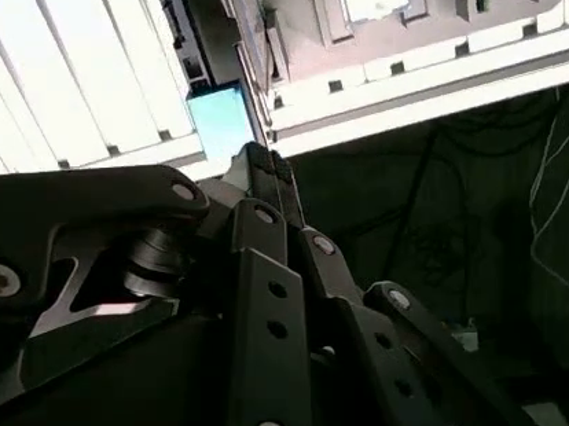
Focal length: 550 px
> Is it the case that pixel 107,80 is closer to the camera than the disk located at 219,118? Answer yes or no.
no
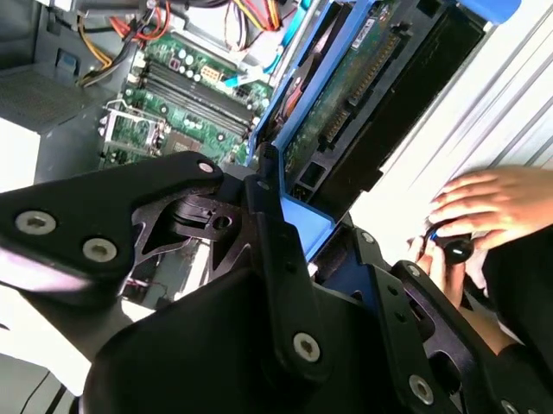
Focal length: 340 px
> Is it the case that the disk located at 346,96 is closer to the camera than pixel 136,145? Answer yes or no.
yes
